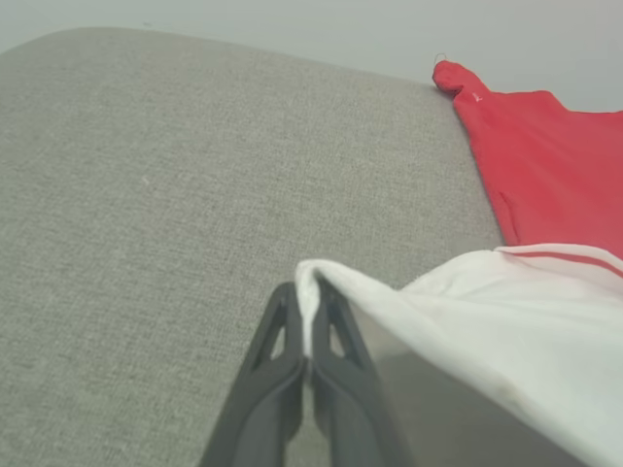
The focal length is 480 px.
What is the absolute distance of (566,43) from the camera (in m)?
0.57

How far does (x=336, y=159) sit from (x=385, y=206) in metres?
0.05

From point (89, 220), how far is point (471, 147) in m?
0.24

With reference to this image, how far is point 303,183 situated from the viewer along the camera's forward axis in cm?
26.6

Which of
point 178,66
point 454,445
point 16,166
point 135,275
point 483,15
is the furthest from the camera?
point 483,15

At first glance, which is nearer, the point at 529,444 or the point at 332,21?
the point at 529,444

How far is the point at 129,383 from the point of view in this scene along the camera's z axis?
0.17 meters

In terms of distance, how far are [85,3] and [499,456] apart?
2.395ft

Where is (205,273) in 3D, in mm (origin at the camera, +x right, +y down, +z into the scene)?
(-47, 18, 209)

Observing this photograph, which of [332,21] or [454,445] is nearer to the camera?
[454,445]

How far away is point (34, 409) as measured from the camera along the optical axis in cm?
16.1

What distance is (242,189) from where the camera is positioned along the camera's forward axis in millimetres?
256

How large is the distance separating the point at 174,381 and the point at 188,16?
1.925 feet

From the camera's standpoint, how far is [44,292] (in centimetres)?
19.6

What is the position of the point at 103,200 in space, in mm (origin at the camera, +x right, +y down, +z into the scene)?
(-104, -16, 241)

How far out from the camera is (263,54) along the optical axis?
0.43 metres

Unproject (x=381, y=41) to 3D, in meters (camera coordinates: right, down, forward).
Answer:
(0.088, -0.243, 0.608)

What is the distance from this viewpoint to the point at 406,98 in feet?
1.25

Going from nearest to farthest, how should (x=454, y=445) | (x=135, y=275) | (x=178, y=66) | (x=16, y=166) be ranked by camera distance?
(x=454, y=445) < (x=135, y=275) < (x=16, y=166) < (x=178, y=66)

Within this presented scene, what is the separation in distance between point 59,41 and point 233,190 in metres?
0.27

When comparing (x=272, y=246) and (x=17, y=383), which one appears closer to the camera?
(x=17, y=383)

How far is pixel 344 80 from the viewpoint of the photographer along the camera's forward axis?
0.40 m
